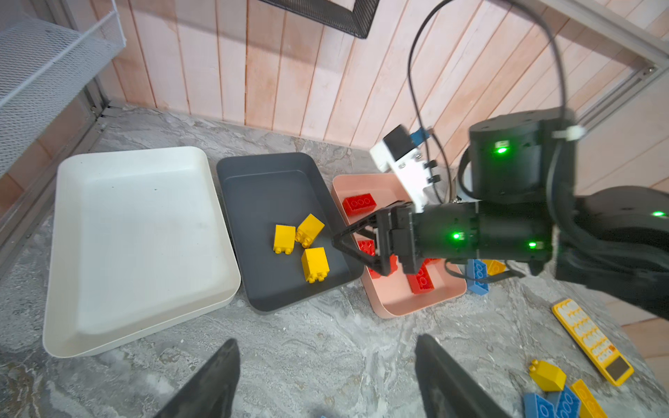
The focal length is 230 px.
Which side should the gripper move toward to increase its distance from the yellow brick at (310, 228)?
right

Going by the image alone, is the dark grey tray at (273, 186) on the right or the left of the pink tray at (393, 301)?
left

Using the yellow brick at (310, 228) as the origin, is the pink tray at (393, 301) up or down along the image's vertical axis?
down

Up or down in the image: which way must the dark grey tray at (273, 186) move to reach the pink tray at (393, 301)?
down

